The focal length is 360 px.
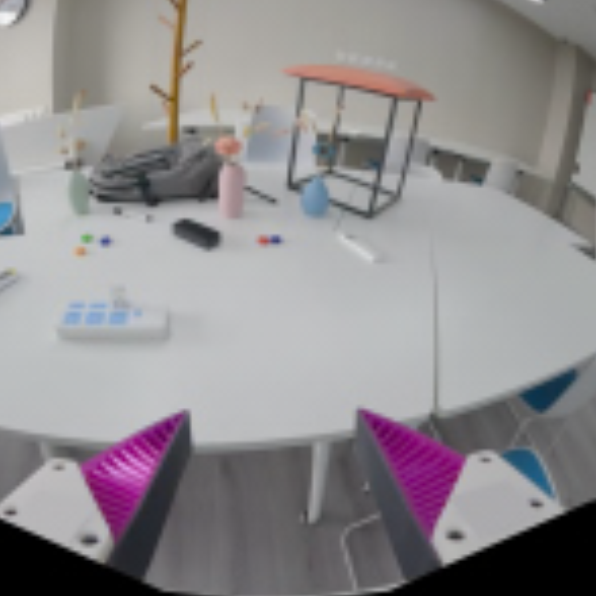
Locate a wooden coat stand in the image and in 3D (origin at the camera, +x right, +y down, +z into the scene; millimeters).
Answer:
(180, 46), at (-513, -1128, 1231)

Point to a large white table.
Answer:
[289, 326]

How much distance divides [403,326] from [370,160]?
2.893 metres

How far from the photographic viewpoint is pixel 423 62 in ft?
9.181

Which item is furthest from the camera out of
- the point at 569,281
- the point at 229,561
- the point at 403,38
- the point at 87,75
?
the point at 403,38

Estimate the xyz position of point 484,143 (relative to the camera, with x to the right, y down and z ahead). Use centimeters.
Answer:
(223.6, -177.7, 347.5)

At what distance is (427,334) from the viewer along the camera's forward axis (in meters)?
0.699

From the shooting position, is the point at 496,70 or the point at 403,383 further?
the point at 496,70

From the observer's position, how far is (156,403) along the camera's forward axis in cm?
48.0

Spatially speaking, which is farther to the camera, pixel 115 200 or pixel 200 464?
pixel 200 464

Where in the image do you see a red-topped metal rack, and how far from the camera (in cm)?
(358, 131), 268.8 cm

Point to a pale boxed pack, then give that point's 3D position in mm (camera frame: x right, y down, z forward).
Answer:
(99,318), at (-351, 39, 560)

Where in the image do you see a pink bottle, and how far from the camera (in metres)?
(233, 172), 0.941 metres

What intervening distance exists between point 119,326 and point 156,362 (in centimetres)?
9.4

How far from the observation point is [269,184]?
1317 mm

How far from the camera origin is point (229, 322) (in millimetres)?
650

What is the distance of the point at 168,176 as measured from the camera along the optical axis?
1016mm

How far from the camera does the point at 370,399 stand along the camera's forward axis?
21.55 inches

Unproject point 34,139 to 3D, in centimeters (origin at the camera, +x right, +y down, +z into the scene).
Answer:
(-148.4, -88.7, 143.5)

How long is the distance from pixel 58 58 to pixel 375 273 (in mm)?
3054

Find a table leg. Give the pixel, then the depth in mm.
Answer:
(318, 472), 1021 mm

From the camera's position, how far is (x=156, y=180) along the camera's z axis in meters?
1.006

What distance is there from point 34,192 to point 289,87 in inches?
97.11
